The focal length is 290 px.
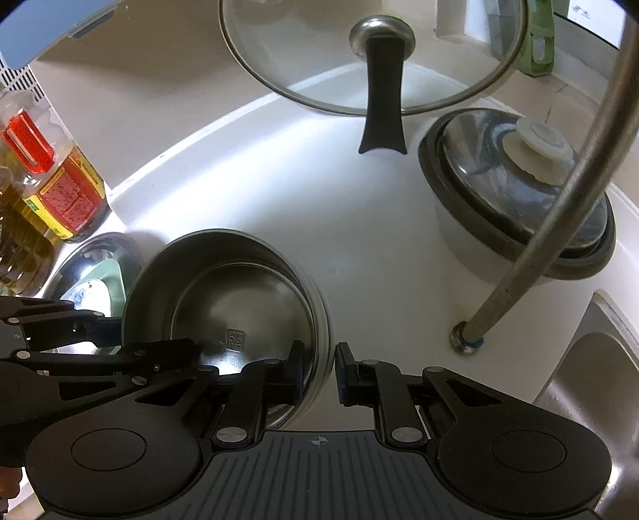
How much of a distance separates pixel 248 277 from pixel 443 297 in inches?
6.63

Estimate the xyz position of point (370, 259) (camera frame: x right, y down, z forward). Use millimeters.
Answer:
(51, -15, 274)

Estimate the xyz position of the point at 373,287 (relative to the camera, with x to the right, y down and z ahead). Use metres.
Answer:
(0.051, 0.011, 0.260)

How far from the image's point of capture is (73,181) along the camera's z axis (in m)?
0.294

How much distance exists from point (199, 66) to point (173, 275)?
27.2cm

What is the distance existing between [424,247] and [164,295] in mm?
226

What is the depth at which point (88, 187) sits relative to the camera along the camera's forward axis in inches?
12.73

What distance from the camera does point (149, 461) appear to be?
0.043 meters

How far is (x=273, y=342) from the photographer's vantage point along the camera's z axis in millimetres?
164

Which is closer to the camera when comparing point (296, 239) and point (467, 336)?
point (467, 336)

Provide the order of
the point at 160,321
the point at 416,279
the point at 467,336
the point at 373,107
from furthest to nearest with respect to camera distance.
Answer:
the point at 373,107, the point at 416,279, the point at 467,336, the point at 160,321

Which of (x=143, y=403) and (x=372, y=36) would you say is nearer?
(x=143, y=403)

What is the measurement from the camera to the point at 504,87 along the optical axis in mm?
277

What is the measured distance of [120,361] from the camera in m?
0.103

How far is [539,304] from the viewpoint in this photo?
227 millimetres

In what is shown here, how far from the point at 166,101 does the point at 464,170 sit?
0.319 meters

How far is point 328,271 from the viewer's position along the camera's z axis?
0.896 feet

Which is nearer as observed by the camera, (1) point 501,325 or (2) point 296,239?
(1) point 501,325

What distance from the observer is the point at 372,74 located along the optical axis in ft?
0.809

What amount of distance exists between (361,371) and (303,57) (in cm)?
41.3

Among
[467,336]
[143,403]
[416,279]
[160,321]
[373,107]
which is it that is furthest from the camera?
[373,107]

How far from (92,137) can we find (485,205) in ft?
1.265

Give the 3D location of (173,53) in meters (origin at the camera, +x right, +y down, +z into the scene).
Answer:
(-0.157, -0.244, 0.237)
